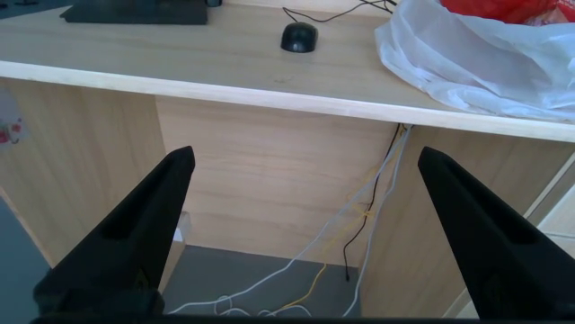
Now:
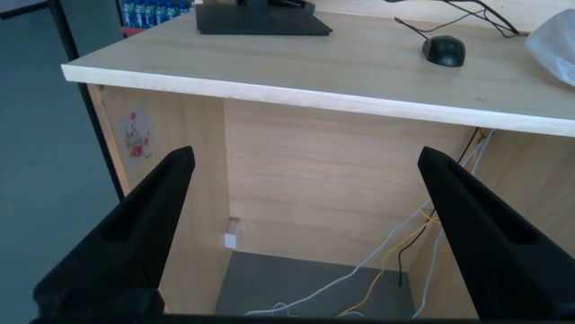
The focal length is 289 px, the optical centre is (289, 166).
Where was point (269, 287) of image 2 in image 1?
[215, 279]
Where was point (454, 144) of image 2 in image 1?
[381, 137]
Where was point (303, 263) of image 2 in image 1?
[252, 256]
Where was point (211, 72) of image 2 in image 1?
[31, 57]
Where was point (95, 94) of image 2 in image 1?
out of view
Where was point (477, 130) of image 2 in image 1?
[399, 124]
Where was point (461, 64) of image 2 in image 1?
[310, 50]
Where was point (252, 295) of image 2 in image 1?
[197, 286]
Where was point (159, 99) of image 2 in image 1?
[36, 87]
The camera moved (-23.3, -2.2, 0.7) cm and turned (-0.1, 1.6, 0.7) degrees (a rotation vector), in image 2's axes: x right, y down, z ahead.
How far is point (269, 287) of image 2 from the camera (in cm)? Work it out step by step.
Match in image 1: (215, 279)
Lens distortion: small
Corrected for the turn = (215, 279) rotated by (0.1, -1.6, -0.7) degrees = (208, 280)
Disparity in x = 208 - 269 = -61 px
Pixels from centre = 208 - 289 = -81 px
Depth = (focal length * move right - pixels from centre * move ahead) / disparity = (289 * (-23.3) - (-81) * 0.7) / (-61) = (-6733.7 - (-56.7)) / (-61) = -6677 / (-61) = 109.5 cm
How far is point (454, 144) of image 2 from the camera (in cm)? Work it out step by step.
Match in image 1: (381, 137)
Lens distortion: small
Corrected for the turn = (381, 137) rotated by (0.1, -1.6, -0.7) degrees = (372, 136)
Disparity in x = 372 - 454 = -82 px
Pixels from centre = 372 - 289 = 83 px
Depth = (focal length * move right - pixels from centre * move ahead) / disparity = (289 * (-23.3) - 83 * 0.7) / (-82) = (-6733.7 - 58.1) / (-82) = -6791.8 / (-82) = 82.8 cm
